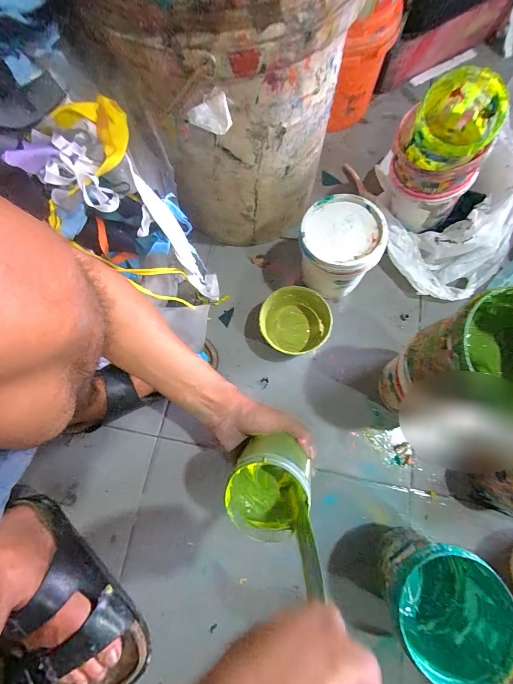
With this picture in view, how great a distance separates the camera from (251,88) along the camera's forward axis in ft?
0.995

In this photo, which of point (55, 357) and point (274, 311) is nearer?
point (55, 357)

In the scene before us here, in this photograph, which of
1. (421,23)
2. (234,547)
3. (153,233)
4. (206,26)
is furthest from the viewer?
(421,23)

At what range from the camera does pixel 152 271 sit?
40.4cm

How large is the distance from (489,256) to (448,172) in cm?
18.7

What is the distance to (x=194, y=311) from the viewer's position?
0.475 meters

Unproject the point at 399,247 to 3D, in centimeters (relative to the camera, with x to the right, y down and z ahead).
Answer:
(25.6, -16.9, 54.7)

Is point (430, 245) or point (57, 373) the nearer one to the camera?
point (57, 373)

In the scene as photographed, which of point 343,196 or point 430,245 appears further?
point 430,245

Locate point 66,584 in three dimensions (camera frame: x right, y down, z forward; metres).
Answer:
(-0.246, 0.315, 0.423)

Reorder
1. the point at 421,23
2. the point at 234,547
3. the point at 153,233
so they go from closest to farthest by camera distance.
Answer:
the point at 153,233 → the point at 234,547 → the point at 421,23

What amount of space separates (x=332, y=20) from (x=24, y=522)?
67.9cm

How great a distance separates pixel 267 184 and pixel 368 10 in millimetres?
338

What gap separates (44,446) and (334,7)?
0.659 m

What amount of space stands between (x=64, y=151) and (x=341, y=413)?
0.490m

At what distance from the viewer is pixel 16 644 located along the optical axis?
1.282ft

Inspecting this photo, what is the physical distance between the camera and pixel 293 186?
18.97 inches

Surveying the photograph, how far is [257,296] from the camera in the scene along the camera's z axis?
1.878 feet

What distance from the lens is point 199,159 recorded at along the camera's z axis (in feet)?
1.321

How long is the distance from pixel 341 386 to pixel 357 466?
12.5 centimetres

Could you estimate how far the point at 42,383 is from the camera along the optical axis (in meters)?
0.171

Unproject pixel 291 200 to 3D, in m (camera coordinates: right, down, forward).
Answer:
(0.059, -0.236, 0.514)

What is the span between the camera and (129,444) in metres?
0.518
